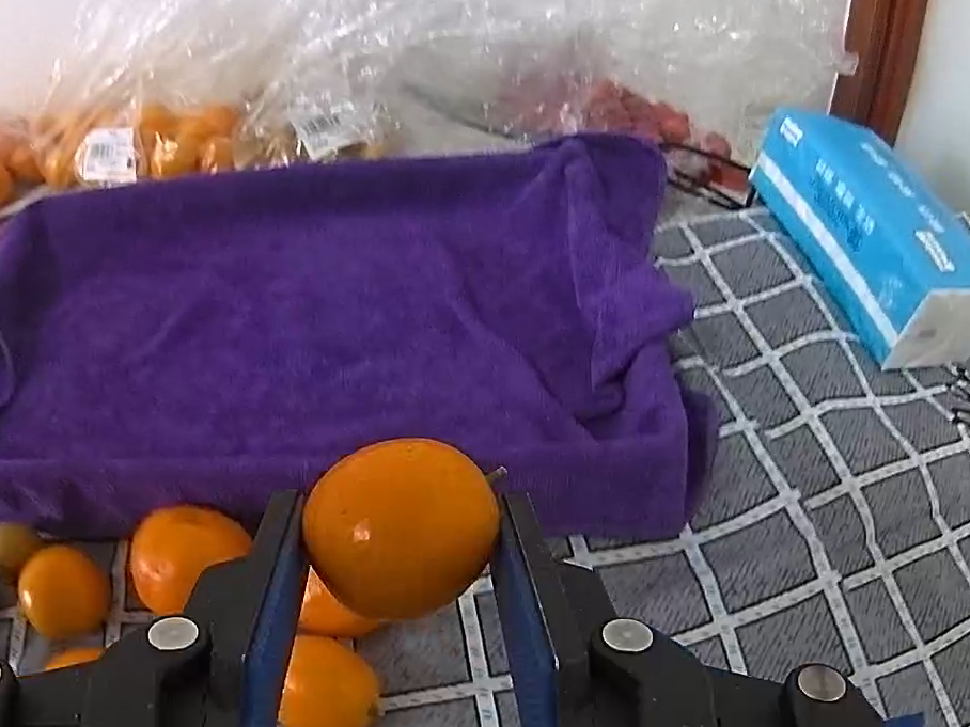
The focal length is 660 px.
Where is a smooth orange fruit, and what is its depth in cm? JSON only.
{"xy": [402, 524], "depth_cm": 10.0}
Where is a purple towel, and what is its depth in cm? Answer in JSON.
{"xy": [201, 342], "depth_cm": 30.5}
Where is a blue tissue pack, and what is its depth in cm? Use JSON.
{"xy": [919, 288], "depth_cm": 22.6}
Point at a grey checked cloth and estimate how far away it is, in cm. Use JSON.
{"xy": [912, 539], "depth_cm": 19.5}
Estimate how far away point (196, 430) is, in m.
0.267
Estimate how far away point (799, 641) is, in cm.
17.6
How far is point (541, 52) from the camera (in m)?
0.344
